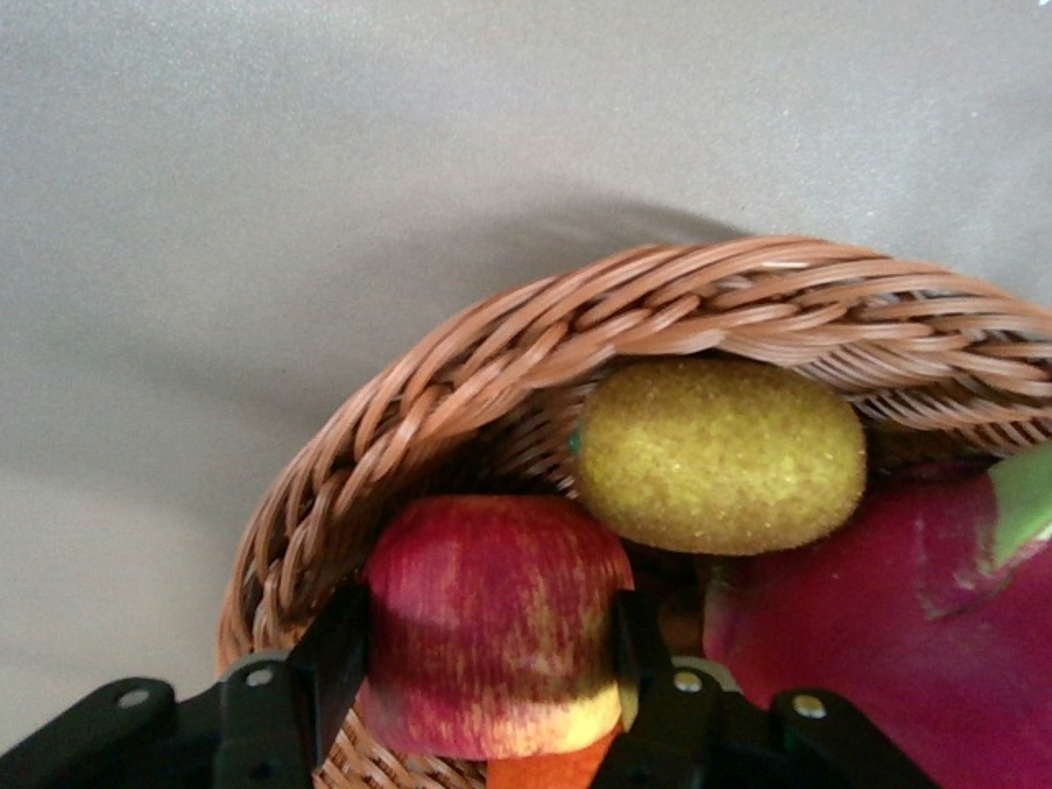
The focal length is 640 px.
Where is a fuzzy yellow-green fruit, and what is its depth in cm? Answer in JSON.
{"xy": [719, 454], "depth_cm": 13.0}
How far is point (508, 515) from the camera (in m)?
0.150
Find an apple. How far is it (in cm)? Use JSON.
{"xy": [493, 617], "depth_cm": 13.6}
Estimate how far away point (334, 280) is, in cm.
18.2
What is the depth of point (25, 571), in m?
0.218
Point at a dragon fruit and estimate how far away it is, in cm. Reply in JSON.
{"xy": [888, 592], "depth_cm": 13.1}
